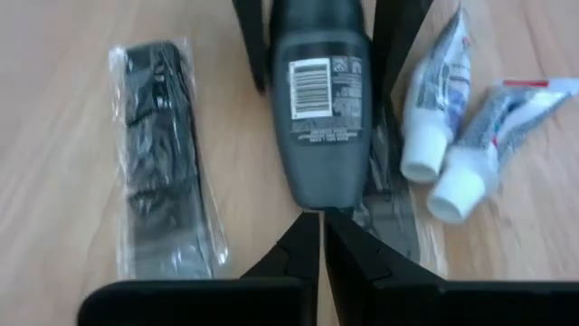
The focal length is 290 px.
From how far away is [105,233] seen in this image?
0.368 ft

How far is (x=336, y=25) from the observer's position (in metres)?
0.12

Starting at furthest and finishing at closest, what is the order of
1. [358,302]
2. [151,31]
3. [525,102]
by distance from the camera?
[151,31] → [525,102] → [358,302]

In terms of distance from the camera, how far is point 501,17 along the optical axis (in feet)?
0.62

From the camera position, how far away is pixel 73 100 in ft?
0.44

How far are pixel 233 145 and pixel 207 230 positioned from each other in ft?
0.13

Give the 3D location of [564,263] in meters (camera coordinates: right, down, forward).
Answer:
(0.118, 0.042, 0.126)

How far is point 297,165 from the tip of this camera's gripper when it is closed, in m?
0.02

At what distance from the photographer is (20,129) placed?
12.5cm

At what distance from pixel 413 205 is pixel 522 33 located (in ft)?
0.48

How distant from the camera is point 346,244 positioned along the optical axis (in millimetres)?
76

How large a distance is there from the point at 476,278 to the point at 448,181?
4.3 centimetres

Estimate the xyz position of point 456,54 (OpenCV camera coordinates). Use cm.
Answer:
(8.1, -5.5, 14.4)

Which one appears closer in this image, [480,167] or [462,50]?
[480,167]

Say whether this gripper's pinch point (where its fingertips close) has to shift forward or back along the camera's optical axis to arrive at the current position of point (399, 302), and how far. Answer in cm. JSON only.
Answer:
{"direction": "back", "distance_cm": 6.2}

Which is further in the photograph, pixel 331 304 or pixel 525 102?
pixel 525 102

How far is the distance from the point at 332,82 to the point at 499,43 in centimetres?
13.5

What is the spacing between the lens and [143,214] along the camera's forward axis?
116mm

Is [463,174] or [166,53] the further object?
[166,53]

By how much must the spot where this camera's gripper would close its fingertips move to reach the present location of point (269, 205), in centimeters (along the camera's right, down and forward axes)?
(-2.0, -0.3, 1.4)

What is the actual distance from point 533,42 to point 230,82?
18.9cm

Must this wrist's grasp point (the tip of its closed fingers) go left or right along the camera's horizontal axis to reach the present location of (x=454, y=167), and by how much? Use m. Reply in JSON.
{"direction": "right", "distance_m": 0.056}

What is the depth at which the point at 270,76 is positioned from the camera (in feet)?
0.43

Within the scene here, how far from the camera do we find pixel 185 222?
11.6 cm

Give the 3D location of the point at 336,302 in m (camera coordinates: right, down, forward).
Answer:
(0.014, 0.041, 0.088)

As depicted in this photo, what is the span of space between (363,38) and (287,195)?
0.07 metres

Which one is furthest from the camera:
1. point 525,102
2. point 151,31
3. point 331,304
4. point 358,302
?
point 151,31
